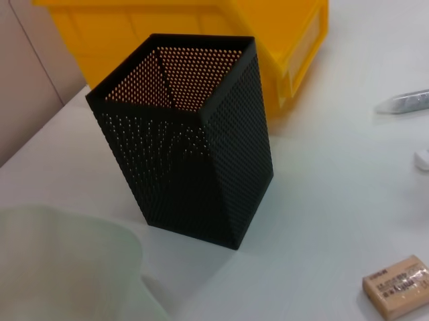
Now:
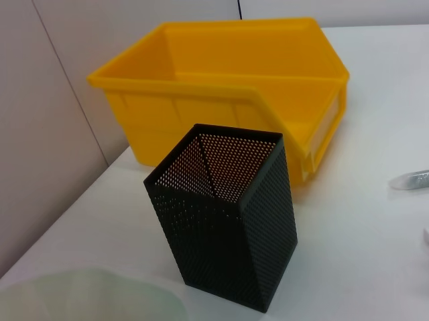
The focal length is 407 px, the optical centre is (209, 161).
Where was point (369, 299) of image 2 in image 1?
[353, 230]
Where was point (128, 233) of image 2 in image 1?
[84, 174]
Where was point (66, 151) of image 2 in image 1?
[11, 86]
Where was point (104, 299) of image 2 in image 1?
[55, 244]
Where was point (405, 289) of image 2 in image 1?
[394, 217]
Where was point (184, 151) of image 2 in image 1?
[139, 66]
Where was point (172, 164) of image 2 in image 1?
[124, 79]
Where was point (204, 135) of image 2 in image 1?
[163, 48]
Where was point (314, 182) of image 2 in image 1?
[292, 112]
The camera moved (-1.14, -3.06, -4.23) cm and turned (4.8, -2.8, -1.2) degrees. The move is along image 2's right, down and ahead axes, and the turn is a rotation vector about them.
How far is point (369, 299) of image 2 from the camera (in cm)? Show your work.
In image 1: (353, 230)
Lens distortion: small
Without the rotation = (353, 230) rotated by (-4.8, 2.8, 1.2) degrees = (377, 271)
Disparity in y = 271 − 299 = -28 px
Pixels from centre = 271 − 161 = 110 px
Depth = (focal length × move down − pixels from centre × move ahead) / disparity = (407 × (-3.06) − 110 × (-4.23)) / (-28) = (-1245.42 − (-465.3)) / (-28) = -780.12 / (-28) = 27.9 cm
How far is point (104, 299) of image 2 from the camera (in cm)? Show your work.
In image 1: (55, 244)
Lens distortion: small
Without the rotation = (55, 244) rotated by (-4.8, 2.8, 1.2) degrees = (72, 275)
Disparity in x = 72 − 104 = -32 px
Pixels from centre = 72 − 209 = -137 px
Depth = (focal length × move right − pixels from centre × move ahead) / disparity = (407 × (-1.14) − (-137) × (-4.23)) / (-32) = (-463.98 − 579.51) / (-32) = -1043.49 / (-32) = 32.6 cm
